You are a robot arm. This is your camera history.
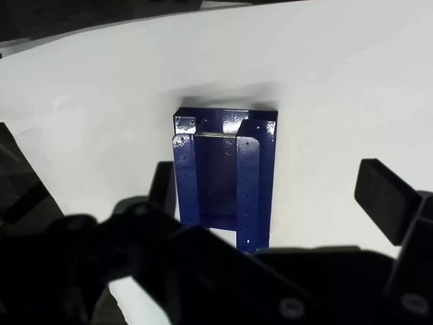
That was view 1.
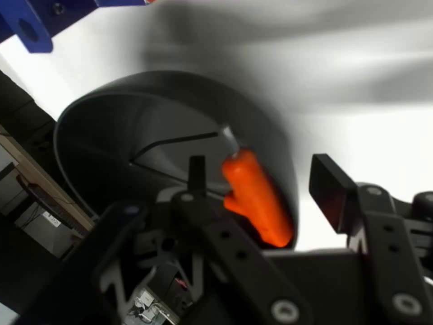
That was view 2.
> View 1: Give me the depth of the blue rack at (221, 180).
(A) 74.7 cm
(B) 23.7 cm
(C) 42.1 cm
(C) 42.1 cm
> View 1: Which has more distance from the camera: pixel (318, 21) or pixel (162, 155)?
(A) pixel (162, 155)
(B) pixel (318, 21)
(A) pixel (162, 155)
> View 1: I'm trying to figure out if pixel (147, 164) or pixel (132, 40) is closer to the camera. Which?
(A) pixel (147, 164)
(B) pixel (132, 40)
(B) pixel (132, 40)
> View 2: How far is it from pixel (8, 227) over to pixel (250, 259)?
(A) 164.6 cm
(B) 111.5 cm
(B) 111.5 cm
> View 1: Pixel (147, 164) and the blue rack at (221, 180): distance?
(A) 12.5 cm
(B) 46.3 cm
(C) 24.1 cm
(A) 12.5 cm
